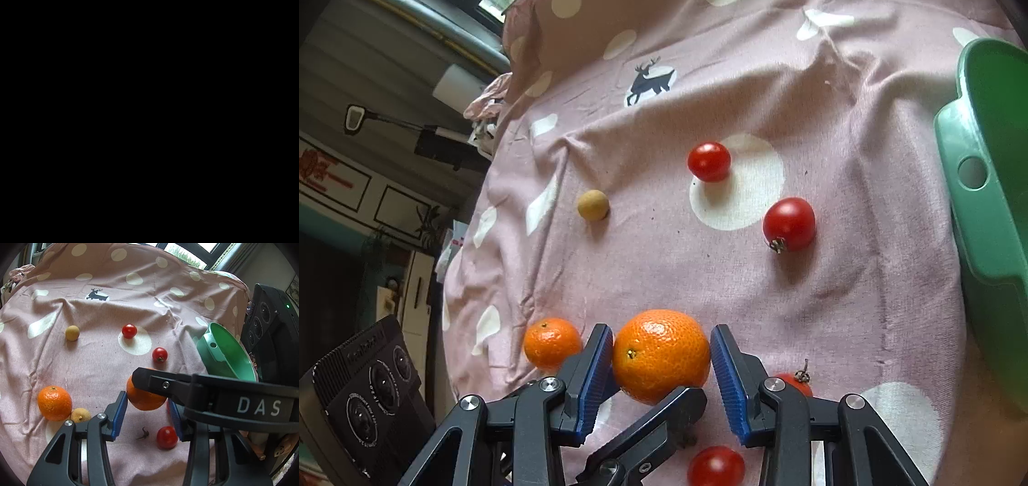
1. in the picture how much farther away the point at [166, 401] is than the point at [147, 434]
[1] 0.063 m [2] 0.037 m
2
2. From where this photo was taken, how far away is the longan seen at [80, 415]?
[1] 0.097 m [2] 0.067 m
1
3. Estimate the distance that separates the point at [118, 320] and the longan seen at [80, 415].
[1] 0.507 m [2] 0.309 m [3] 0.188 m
3
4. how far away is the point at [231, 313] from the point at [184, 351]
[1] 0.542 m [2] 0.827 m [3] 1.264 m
1
